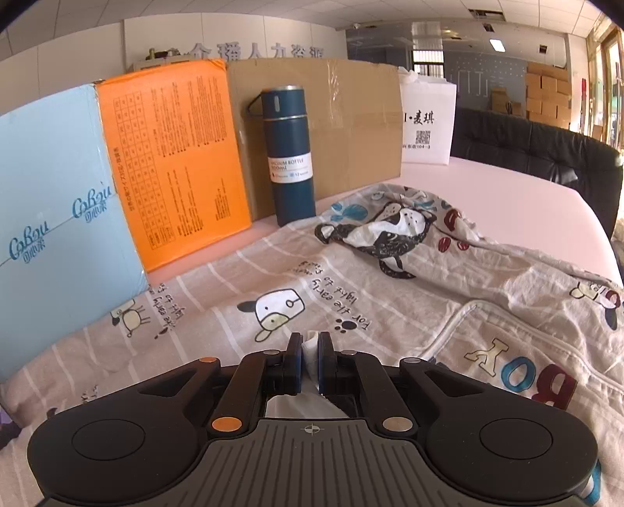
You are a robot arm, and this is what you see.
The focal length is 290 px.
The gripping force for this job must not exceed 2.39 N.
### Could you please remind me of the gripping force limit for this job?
2.39 N

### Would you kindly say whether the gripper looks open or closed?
The gripper looks closed, or very nearly so.

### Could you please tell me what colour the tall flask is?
The flask is dark blue.

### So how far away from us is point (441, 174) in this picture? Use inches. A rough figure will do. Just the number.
27

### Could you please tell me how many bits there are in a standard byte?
Eight bits

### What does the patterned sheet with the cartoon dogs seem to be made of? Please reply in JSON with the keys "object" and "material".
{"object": "patterned sheet", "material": "fabric"}

